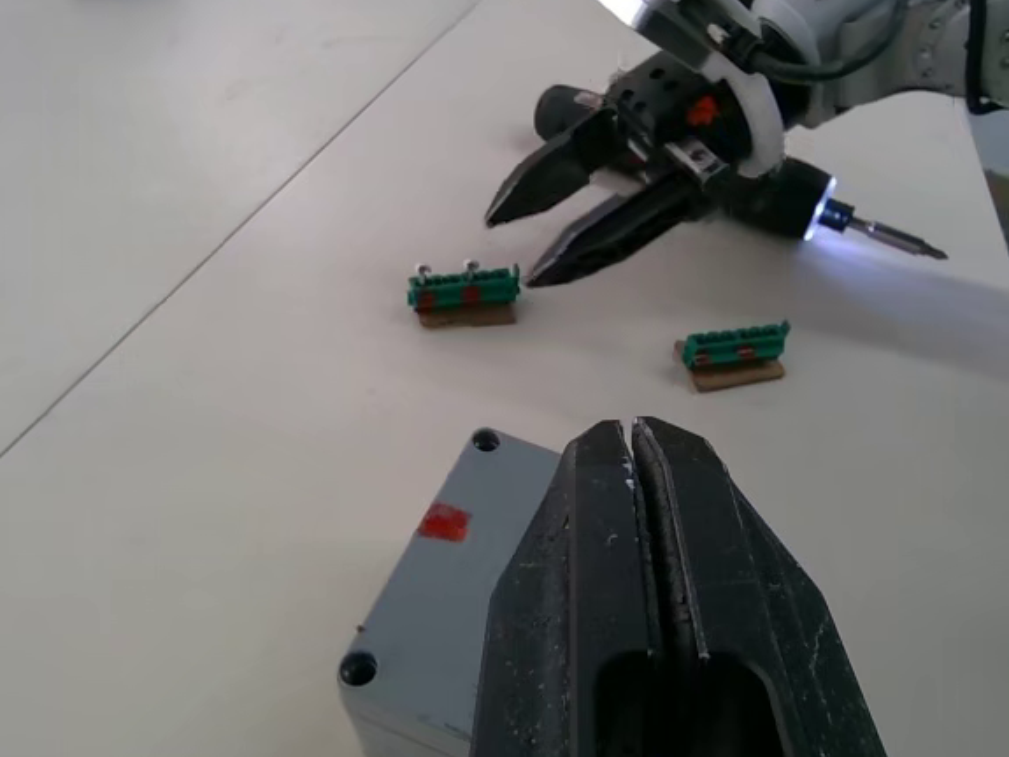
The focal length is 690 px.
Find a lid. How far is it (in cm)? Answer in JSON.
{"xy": [443, 573], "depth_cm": 16.6}
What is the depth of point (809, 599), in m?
0.064
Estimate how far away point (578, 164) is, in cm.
31.1
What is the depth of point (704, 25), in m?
0.246
